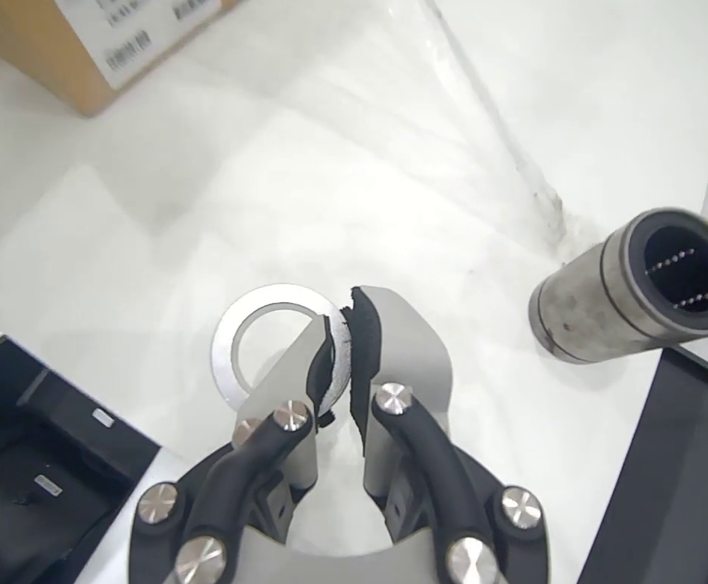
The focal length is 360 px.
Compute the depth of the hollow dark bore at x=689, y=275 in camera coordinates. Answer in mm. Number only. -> 138
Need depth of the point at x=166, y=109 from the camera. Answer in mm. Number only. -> 236
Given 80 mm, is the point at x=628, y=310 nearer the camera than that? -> no
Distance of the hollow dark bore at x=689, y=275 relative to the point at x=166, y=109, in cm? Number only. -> 29.6
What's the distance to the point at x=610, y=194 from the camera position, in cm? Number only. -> 21.8
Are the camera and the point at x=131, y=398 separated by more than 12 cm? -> yes
